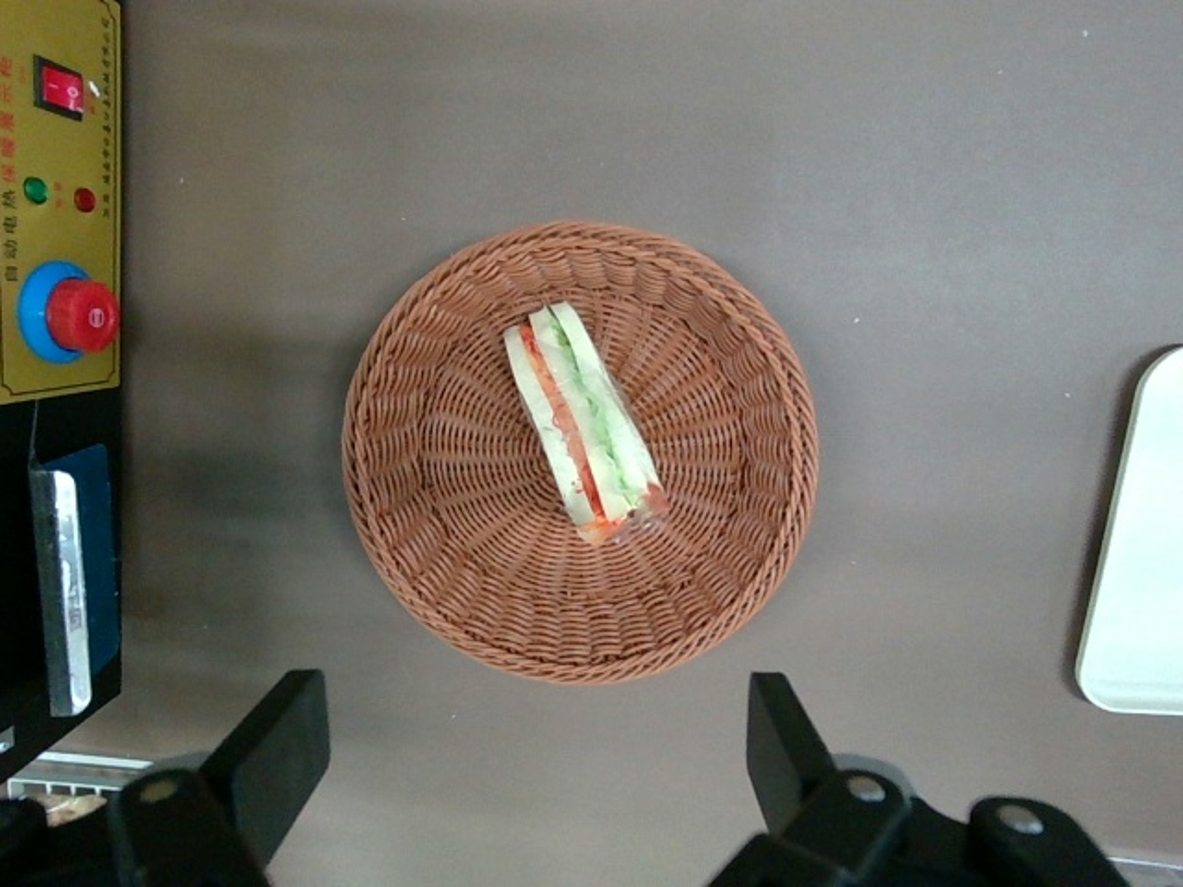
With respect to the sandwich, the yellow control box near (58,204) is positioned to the left in the frame.
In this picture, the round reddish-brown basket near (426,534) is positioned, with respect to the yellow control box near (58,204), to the right.
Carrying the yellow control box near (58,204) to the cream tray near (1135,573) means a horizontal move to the right in the frame.
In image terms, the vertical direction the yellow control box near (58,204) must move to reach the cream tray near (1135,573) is down.
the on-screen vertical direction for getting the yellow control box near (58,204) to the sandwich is down
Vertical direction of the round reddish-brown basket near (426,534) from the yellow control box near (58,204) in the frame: down
